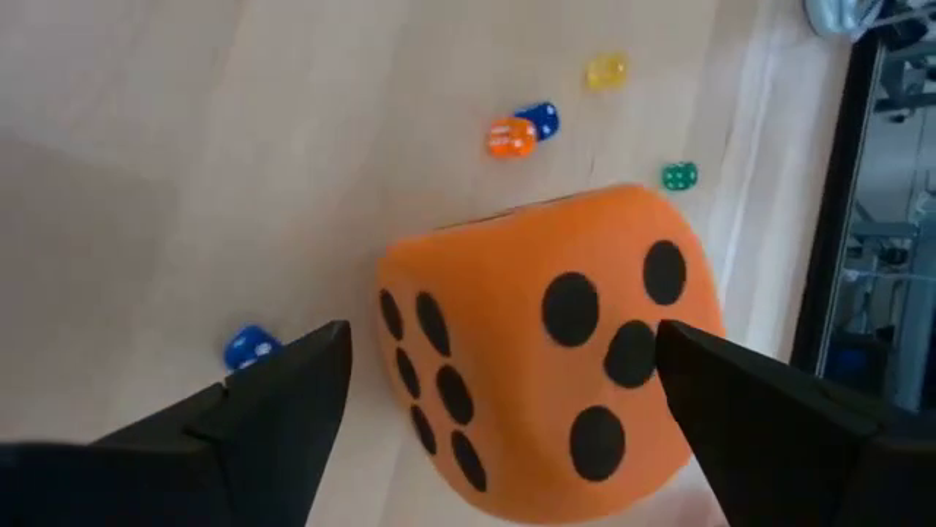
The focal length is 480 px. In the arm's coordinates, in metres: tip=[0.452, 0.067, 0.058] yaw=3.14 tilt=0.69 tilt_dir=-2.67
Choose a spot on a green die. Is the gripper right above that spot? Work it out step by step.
Green die: at (680, 173)
Going straight down, the gripper lands at: (512, 343)
Offset right in the picture: about 0.181 m
Offset up in the picture: about 0.057 m
Picture right, in the arm's axes = (cos(yaw), sin(yaw)) = (cos(3.14), sin(3.14)) = (-1.000, 0.002)
Picture up, in the arm's axes = (-sin(yaw), cos(yaw)) = (-0.002, -1.000)
Move = offset right * picture right + offset up * picture up = 0.181 * (-1.000, 0.002) + 0.057 * (-0.002, -1.000) = (-0.181, -0.057) m
Target = tip + move = (0.452, 0.067) + (-0.181, -0.057) = (0.271, 0.010) m
Length of the move = sqrt((-0.181)^2 + (-0.057)^2) = 0.190 m
Lined up (within 0.02 m)? 0.190 >= 0.02, so no
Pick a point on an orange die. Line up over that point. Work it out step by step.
Orange die: at (512, 136)
Going straight down, the gripper lands at: (512, 343)
Offset right in the picture: about 0.053 m
Offset up in the picture: about 0.061 m
Picture right, in the arm's axes = (cos(yaw), sin(yaw)) = (cos(3.14), sin(3.14)) = (-1.000, 0.002)
Picture up, in the arm's axes = (-sin(yaw), cos(yaw)) = (-0.002, -1.000)
Move = offset right * picture right + offset up * picture up = 0.053 * (-1.000, 0.002) + 0.061 * (-0.002, -1.000) = (-0.053, -0.061) m
Target = tip + move = (0.452, 0.067) + (-0.053, -0.061) = (0.399, 0.006) m
Length of the move = sqrt((-0.053)^2 + (-0.061)^2) = 0.081 m
Already lined up (within 0.02 m)? 0.081 >= 0.02, so no
